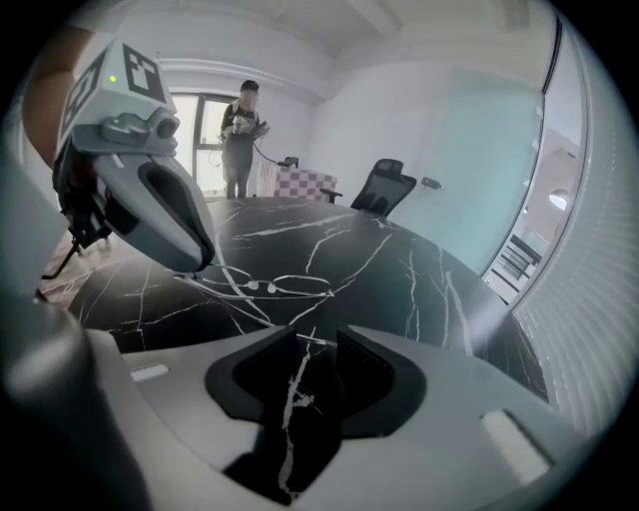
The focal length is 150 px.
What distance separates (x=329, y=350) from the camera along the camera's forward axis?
11.1 centimetres

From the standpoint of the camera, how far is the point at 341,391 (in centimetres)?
8.4

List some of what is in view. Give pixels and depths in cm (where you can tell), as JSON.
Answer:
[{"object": "checkered chair", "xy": [299, 184], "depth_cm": 129.0}, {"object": "black office chair", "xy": [384, 184], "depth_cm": 125.2}, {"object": "person", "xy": [244, 139]}, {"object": "black marble table", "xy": [420, 279], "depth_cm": 23.3}]

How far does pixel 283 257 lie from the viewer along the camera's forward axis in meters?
0.205

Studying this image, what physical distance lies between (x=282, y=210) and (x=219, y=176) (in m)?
2.891

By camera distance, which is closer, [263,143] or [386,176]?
[386,176]

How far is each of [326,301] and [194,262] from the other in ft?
0.411

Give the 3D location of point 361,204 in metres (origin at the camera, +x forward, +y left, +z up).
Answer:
(1.419, -0.427, 0.484)

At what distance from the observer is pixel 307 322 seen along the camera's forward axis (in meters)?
0.129

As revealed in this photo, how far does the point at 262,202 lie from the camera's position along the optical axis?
0.395 metres

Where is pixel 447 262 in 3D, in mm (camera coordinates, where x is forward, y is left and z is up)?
(338, -352, -27)

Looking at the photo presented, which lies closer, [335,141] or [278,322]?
[278,322]

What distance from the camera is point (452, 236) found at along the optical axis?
3.616ft

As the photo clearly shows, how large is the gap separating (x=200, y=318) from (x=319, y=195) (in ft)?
4.962

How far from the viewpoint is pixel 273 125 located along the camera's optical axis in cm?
207.6

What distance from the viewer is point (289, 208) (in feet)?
1.298

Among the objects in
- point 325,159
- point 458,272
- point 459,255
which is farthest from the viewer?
point 325,159

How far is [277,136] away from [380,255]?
2.948 m
